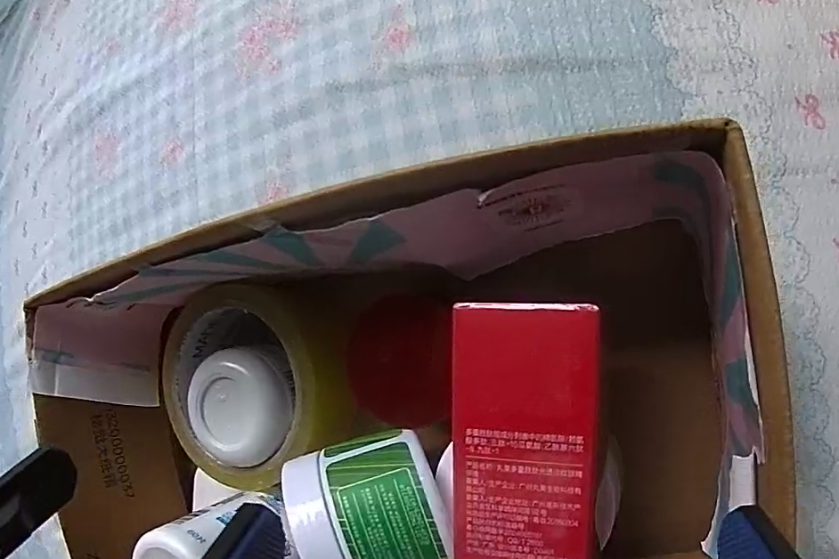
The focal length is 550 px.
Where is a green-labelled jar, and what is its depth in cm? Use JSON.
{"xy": [369, 522], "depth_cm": 18.3}
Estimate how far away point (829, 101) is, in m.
0.18
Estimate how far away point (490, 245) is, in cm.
19.3
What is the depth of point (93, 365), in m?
0.24
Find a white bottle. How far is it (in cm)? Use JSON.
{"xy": [237, 405], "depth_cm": 22.4}
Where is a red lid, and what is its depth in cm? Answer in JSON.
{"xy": [403, 365], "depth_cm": 20.6}
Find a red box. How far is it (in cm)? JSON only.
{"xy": [525, 463], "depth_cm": 14.9}
